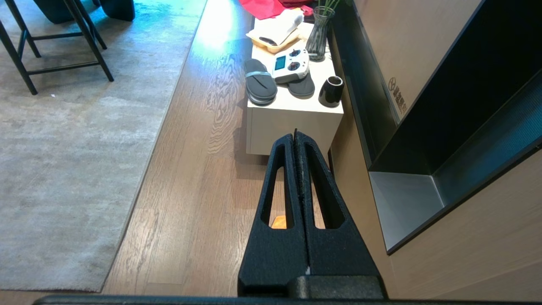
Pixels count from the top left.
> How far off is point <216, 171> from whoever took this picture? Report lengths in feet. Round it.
4
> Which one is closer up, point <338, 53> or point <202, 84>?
point <338, 53>
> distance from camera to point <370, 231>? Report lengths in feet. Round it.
3
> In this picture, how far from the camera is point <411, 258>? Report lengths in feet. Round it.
2
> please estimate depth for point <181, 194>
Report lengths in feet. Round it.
4
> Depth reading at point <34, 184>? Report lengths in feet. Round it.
4
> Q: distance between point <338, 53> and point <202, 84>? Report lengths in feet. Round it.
3
